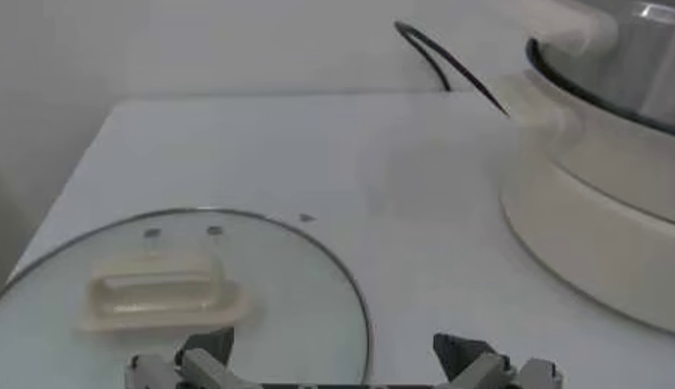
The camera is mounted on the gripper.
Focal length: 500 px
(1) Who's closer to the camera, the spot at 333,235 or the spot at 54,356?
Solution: The spot at 54,356.
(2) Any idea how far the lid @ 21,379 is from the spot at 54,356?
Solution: 2.2 centimetres.
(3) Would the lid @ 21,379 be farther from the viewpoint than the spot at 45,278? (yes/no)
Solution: No.
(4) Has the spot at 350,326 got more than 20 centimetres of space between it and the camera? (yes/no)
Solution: Yes.
